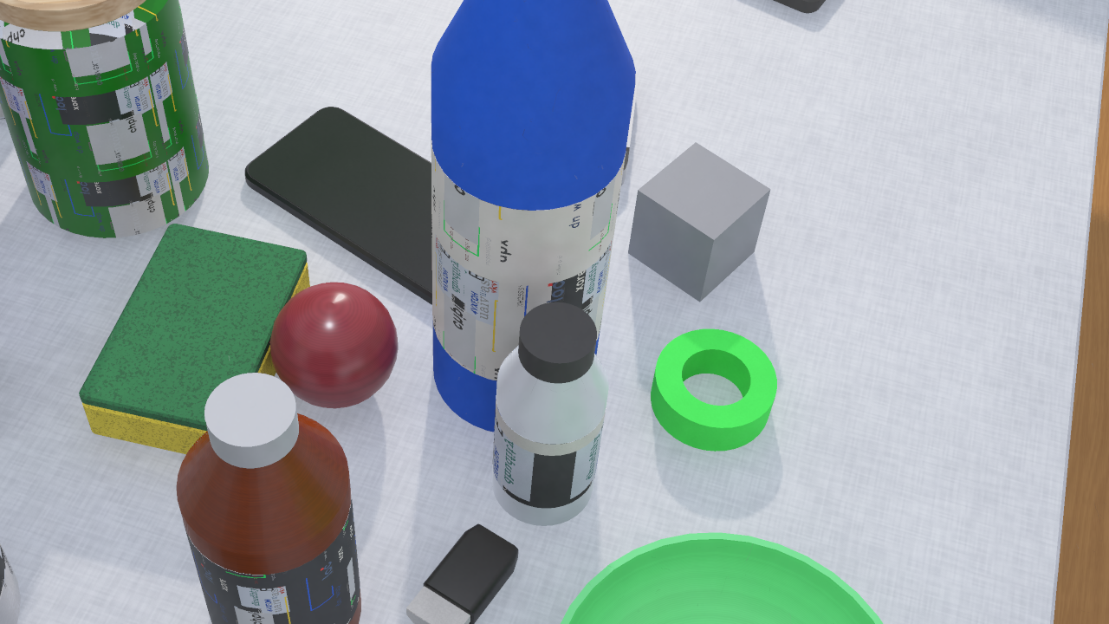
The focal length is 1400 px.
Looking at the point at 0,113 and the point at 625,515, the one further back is the point at 0,113.
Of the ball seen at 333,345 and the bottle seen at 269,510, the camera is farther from the ball.
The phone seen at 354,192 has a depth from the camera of 71.6 centimeters.
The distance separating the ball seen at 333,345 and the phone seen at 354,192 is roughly 13.8 centimeters.
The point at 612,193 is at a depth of 54.3 centimeters.
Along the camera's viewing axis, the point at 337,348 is 60.1 centimeters out.
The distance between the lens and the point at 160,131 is 65.5 centimeters.
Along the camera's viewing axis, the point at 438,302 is 59.9 centimeters out.
